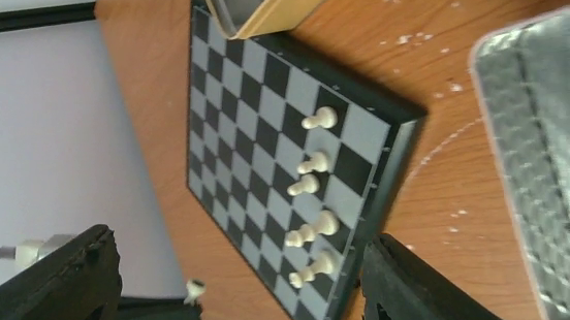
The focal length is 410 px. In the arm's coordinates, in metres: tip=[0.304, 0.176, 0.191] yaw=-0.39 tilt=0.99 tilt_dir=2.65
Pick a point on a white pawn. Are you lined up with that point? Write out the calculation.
White pawn: pixel (325, 118)
Where the gripper would land if lowered straight down: (568, 93)
Gap right in the picture ≈ -0.128 m
Gap up in the picture ≈ -0.054 m
Picture right, in the arm's axes = (cos(yaw), sin(yaw)) = (cos(-0.39), sin(-0.39)) = (0.925, -0.380)
Picture up, in the arm's axes = (-sin(yaw), cos(yaw)) = (0.380, 0.925)
Move = gap right × picture right + gap up × picture up = -0.128 × (0.925, -0.380) + (-0.054) × (0.380, 0.925) = (-0.139, -0.001) m
Goal = tip + move = (0.304, 0.176) + (-0.139, -0.001) = (0.165, 0.175) m
Distance to move = √((-0.139)² + (-0.001)²) = 0.139 m
Lined up (within 0.02 m)? 0.139 ≥ 0.02, so no
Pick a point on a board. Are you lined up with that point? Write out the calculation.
Board: pixel (254, 87)
Where the gripper would land if lowered straight down: (568, 93)
Gap right in the picture ≈ -0.225 m
Gap up in the picture ≈ -0.060 m
Picture right, in the arm's axes = (cos(yaw), sin(yaw)) = (cos(-0.39), sin(-0.39)) = (0.925, -0.380)
Picture up, in the arm's axes = (-sin(yaw), cos(yaw)) = (0.380, 0.925)
Move = gap right × picture right + gap up × picture up = -0.225 × (0.925, -0.380) + (-0.060) × (0.380, 0.925) = (-0.231, 0.030) m
Goal = tip + move = (0.304, 0.176) + (-0.231, 0.030) = (0.073, 0.206) m
Distance to move = √((-0.231)² + 0.030²) = 0.233 m
Lined up (within 0.02 m)? 0.233 ≥ 0.02, so no
